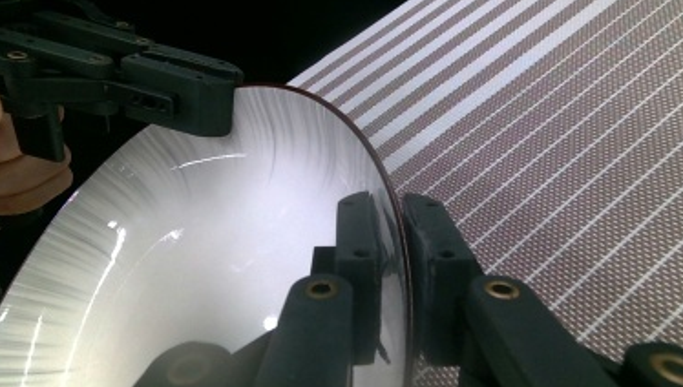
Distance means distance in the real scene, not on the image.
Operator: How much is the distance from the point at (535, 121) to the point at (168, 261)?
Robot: The Euclidean distance from the point at (535, 121) to the point at (168, 261) measures 19.1 cm.
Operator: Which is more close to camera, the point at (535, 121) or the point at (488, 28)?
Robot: Looking at the point at (535, 121) and the point at (488, 28), the camera sits closer to the point at (535, 121).
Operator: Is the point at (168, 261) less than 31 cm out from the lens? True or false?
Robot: true
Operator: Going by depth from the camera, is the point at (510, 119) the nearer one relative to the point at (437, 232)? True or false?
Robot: false
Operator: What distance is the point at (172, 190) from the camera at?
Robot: The picture puts the point at (172, 190) at a depth of 18.5 cm.
